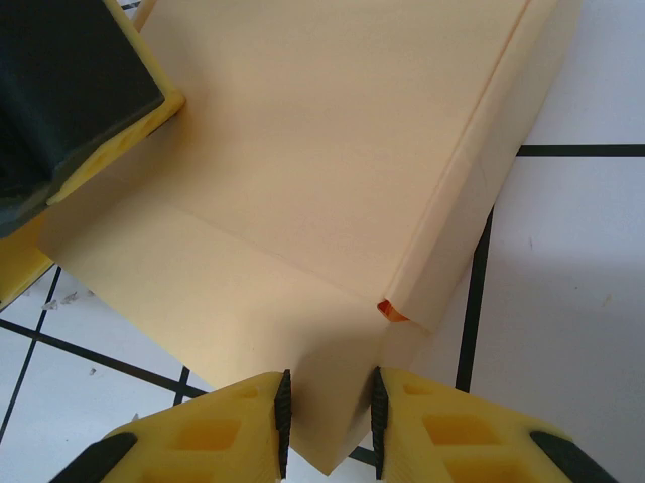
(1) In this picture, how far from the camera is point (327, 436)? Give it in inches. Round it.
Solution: Depth: 4 inches.
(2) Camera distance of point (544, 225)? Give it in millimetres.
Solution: About 115 millimetres from the camera.
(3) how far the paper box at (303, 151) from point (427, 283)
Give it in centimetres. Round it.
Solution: It comes to 5 centimetres.
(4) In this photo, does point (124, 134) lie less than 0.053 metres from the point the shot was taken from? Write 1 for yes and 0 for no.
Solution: 0
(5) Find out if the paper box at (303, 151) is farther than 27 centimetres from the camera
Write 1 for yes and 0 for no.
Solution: 0
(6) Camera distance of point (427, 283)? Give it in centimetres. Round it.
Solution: 10 centimetres or so.
